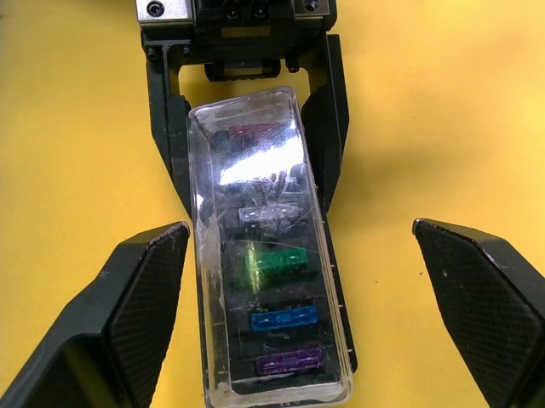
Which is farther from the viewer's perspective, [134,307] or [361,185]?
[361,185]

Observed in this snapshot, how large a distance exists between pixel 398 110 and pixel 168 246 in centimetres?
13.0

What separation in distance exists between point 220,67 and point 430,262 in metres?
0.117

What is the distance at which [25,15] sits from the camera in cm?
16.7

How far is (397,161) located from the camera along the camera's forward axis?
15.2 centimetres

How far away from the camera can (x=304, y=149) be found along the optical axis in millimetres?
118

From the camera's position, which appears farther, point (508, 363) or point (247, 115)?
point (247, 115)

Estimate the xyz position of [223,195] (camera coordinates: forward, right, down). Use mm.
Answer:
(114, -17, -3)

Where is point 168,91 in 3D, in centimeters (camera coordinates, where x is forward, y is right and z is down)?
(12.5, -3.9, -4.2)

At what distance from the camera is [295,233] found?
109 mm

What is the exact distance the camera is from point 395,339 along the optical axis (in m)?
0.113

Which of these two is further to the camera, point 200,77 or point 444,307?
point 200,77

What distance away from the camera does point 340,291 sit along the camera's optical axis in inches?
4.66

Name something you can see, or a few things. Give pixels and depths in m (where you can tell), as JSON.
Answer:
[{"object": "fuse box", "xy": [336, 280]}, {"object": "small fuses", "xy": [278, 261], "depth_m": 0.106}]

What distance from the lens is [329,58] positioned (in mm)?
133

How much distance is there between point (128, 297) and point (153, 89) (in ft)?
0.289

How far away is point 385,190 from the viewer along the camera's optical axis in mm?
146
